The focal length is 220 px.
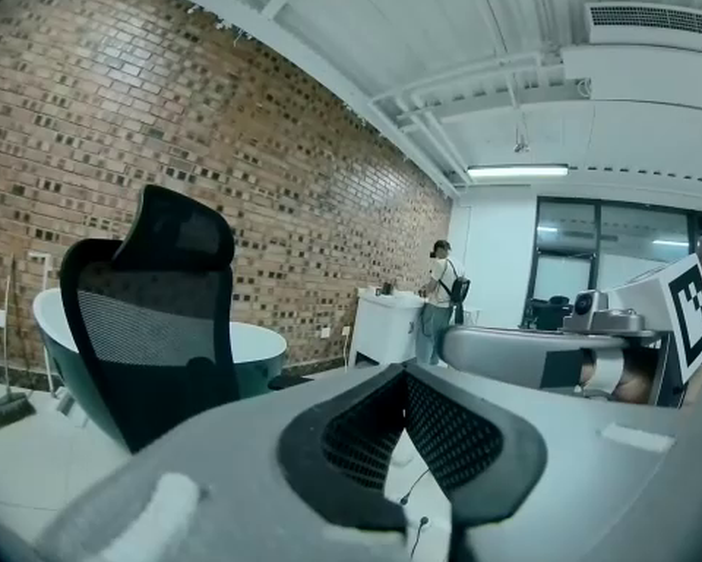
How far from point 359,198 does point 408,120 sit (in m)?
1.121

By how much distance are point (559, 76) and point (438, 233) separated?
2465 millimetres

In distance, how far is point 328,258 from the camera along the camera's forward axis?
1.872 meters

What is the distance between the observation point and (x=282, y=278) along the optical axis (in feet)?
5.380

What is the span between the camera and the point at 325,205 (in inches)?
68.79

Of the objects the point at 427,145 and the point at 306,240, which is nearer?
the point at 306,240

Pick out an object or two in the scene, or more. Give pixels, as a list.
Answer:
- chair [149,315]

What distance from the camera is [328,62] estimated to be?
1.378 m

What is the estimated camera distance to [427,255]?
297.2cm

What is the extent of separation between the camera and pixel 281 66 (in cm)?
118.4

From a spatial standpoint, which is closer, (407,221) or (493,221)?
(407,221)

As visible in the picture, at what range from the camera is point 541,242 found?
2.395 m

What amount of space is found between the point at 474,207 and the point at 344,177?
2392 mm

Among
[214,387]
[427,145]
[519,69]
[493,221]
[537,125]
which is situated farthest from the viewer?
[493,221]

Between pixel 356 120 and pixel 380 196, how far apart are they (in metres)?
0.776

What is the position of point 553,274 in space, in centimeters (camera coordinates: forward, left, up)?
(230.3, -280.7, 2.6)

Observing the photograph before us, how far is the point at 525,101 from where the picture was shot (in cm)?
114.6

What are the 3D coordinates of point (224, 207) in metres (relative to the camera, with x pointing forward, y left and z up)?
(1.273, 0.792, 0.432)
